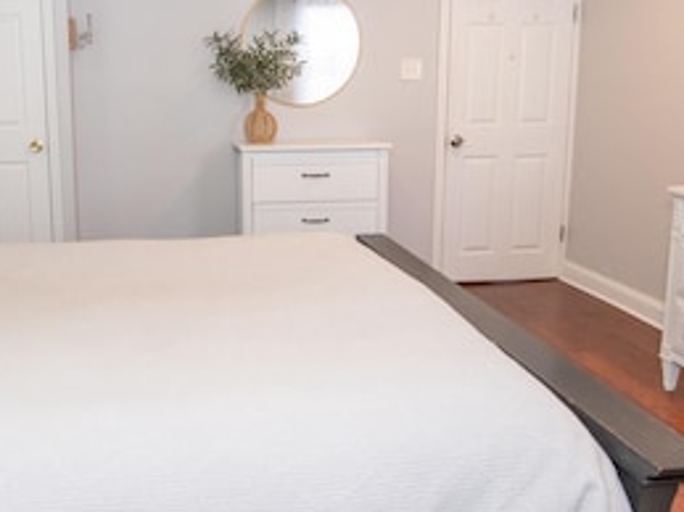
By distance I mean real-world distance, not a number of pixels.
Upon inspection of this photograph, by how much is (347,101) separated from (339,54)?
290 mm

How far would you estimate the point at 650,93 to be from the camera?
392cm

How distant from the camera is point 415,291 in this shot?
76.3 inches

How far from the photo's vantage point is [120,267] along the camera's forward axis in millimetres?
2072

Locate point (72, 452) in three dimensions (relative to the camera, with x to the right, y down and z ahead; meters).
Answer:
(-0.45, 0.33, 1.14)

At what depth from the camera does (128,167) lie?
4.02 metres

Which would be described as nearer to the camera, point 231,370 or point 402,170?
point 231,370

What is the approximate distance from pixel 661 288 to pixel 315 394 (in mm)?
3080

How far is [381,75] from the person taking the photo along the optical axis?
14.1 feet

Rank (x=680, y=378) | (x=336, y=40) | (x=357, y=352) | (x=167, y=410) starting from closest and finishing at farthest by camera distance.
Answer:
(x=167, y=410) → (x=357, y=352) → (x=680, y=378) → (x=336, y=40)

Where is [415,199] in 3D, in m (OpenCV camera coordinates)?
(0.42, -0.37, 4.51)

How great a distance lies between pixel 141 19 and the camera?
12.6ft

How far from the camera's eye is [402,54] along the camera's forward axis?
4.29 metres

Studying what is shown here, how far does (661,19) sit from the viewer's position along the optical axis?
3.81m

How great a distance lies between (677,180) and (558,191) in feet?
3.07

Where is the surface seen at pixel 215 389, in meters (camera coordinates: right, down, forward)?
(-0.24, 0.24, 1.30)

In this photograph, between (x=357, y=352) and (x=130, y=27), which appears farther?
(x=130, y=27)

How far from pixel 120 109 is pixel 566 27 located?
2.75m

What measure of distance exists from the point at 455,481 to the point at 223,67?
320 centimetres

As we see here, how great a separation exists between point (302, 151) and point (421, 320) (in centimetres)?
226

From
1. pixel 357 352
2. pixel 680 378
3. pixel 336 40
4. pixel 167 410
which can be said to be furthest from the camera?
pixel 336 40

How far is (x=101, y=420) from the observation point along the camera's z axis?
1192 millimetres
